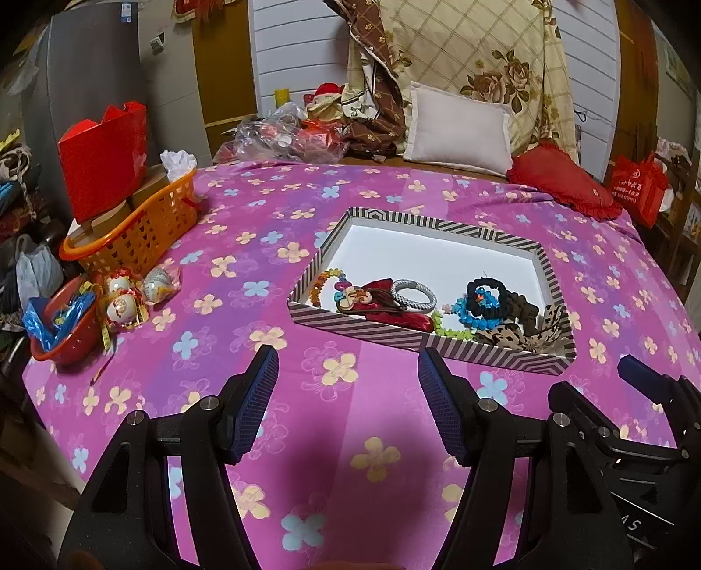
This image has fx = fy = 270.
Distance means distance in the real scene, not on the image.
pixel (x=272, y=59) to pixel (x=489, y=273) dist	125.3 cm.
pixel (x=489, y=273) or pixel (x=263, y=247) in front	Pixel (x=489, y=273).
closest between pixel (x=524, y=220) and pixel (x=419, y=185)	Pixel (x=524, y=220).
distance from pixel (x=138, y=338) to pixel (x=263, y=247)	24.9 cm.
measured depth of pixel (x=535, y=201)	55.9 cm.
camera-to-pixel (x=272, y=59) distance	86.5 cm.
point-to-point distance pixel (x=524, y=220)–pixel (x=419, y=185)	25.8 cm.
